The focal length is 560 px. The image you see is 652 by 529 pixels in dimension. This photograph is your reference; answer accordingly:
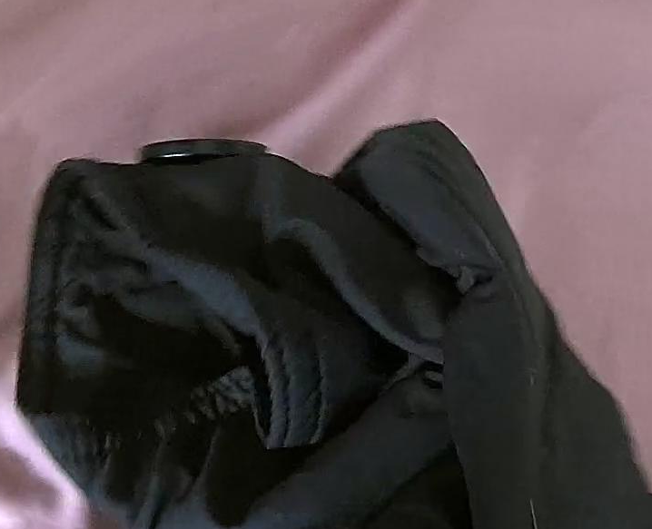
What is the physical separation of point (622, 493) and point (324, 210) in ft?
0.700

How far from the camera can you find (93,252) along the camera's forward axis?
0.143 meters

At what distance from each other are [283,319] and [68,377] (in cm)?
6.2

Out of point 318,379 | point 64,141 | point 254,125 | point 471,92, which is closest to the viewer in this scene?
point 318,379

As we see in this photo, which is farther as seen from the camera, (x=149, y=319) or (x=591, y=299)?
(x=591, y=299)

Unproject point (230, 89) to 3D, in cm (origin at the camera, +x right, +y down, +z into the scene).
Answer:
(-4.7, -8.0, 24.7)

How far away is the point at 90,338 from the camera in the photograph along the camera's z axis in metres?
0.138

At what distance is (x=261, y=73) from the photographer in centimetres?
25.9

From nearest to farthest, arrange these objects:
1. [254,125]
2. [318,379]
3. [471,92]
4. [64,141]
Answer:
[318,379] → [64,141] → [254,125] → [471,92]

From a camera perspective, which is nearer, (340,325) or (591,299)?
(340,325)

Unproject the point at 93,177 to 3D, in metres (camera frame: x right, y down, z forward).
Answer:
(-0.067, -0.026, 0.147)

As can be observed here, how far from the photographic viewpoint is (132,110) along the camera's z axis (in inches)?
8.63

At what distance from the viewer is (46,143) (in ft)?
0.650

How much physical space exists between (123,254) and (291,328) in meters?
0.050

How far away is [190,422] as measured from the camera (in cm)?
13.3

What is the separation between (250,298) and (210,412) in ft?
0.097

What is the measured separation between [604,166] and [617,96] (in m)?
0.130

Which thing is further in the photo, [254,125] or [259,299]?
[254,125]

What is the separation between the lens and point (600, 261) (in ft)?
1.283

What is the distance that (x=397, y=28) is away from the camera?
327mm

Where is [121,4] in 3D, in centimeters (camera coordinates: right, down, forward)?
(-9.8, -11.8, 22.3)

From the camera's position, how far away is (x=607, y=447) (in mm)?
232

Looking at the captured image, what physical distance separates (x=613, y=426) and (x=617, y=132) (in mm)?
352
